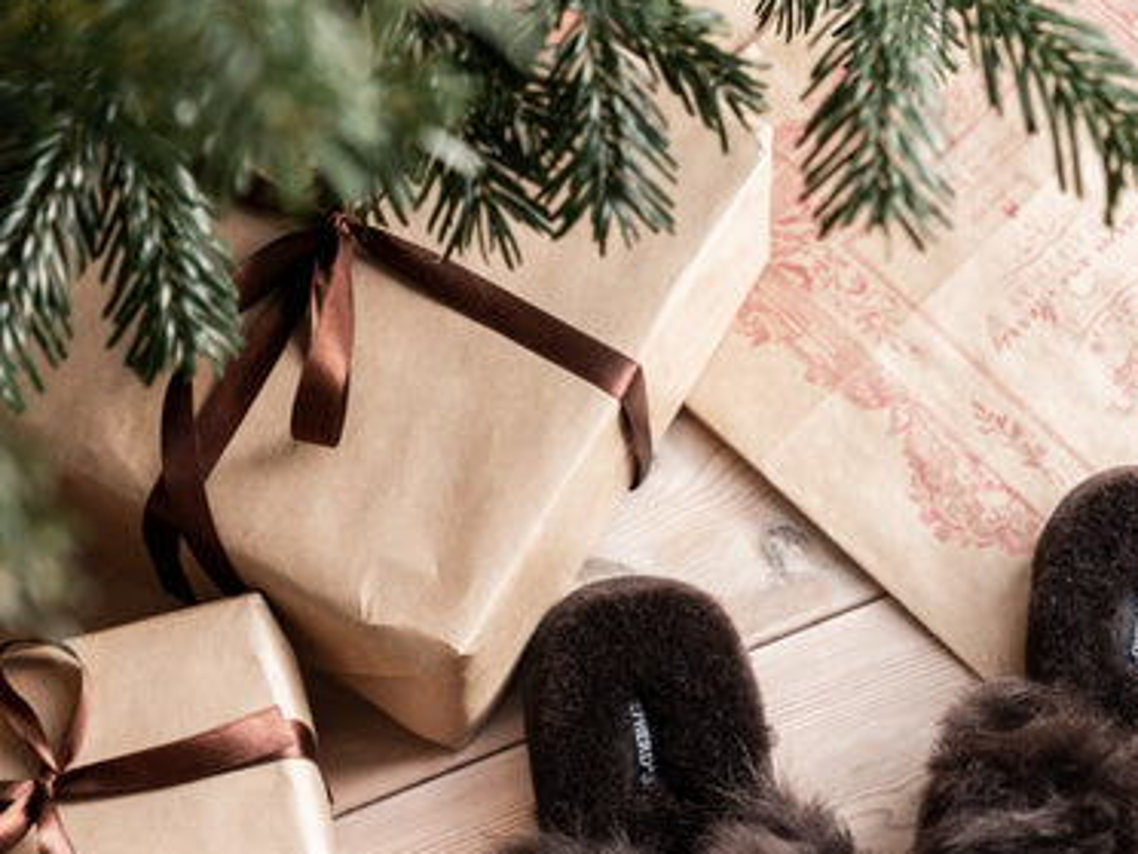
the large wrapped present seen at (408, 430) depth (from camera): 899 millimeters
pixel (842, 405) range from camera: 1001 millimeters
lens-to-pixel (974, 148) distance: 1020 millimeters
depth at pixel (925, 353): 1003 millimeters
